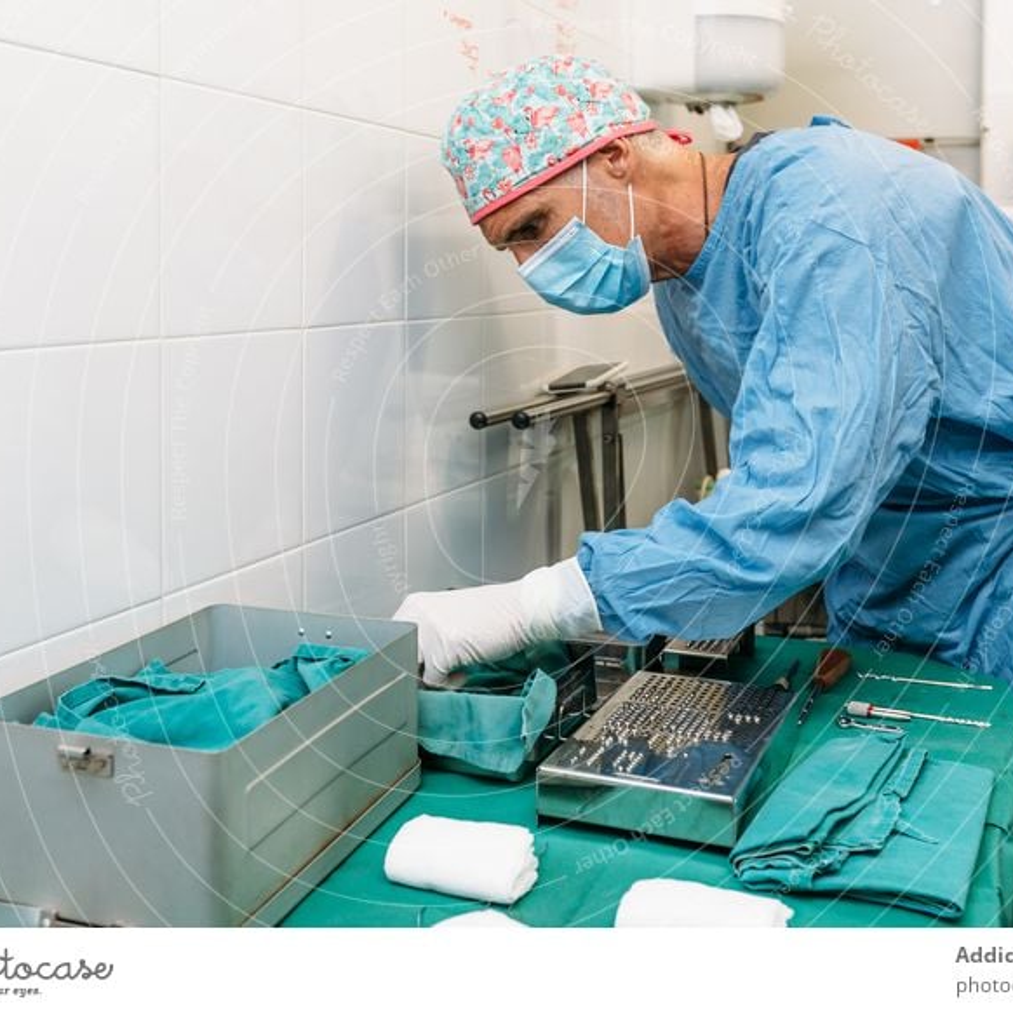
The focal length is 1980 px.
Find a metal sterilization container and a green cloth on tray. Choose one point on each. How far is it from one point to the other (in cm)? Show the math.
Metal sterilization container: pixel (187, 798), depth ≈ 180.3 cm
Green cloth on tray: pixel (871, 827), depth ≈ 202.1 cm
Gap in the image plane ≈ 66.2 cm
Depth gap = 202.1 - 180.3 = 21.8 cm
Distance = √(gap in the image plane² + depth gap²) = √(66.2² + 21.8²) = 69.7 cm
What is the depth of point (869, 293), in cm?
220.0
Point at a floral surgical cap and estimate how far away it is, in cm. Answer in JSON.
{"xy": [535, 127], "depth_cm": 241.5}
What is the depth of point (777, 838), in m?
1.979
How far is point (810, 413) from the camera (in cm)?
216.9
